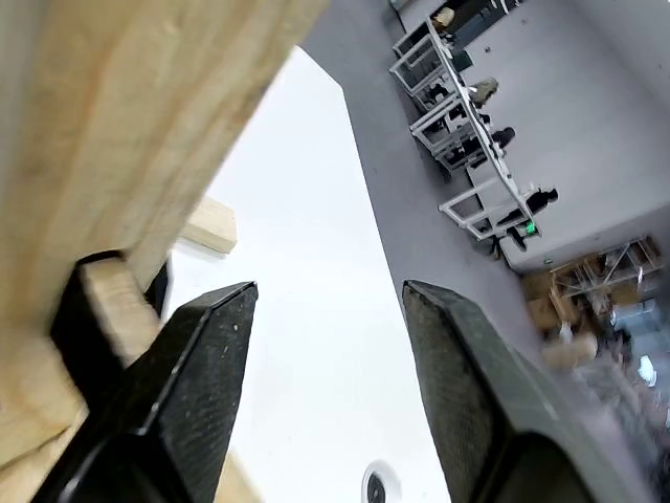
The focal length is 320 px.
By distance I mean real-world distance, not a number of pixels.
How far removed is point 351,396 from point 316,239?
0.173 m

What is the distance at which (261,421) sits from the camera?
9.15 inches

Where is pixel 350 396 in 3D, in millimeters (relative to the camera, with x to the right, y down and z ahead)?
(17, 120, 306)

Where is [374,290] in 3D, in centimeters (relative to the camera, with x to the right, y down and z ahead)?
(5.5, 2.5, 41.0)

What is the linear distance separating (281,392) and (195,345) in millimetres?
208

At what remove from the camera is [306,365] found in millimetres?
282

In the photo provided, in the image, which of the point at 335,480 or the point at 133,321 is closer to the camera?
the point at 133,321

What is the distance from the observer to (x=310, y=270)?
1.106 ft

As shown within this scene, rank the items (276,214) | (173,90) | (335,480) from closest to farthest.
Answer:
(173,90)
(335,480)
(276,214)

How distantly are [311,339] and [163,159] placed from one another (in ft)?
0.845

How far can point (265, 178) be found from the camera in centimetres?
34.1

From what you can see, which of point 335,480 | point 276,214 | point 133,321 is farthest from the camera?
point 276,214

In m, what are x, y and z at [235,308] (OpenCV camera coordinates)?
(-0.026, 0.010, 0.084)

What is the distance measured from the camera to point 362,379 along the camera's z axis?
1.076ft

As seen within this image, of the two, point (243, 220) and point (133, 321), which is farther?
point (243, 220)

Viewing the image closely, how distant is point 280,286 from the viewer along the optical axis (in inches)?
11.69

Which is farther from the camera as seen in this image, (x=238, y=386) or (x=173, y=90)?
(x=238, y=386)

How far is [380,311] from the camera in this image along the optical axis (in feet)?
1.315

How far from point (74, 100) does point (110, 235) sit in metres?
0.030

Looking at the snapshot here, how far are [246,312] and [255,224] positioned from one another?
22.4 cm

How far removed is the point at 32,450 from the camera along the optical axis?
0.125m

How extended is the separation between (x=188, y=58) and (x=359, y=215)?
0.424m

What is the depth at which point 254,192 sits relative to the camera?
1.048ft
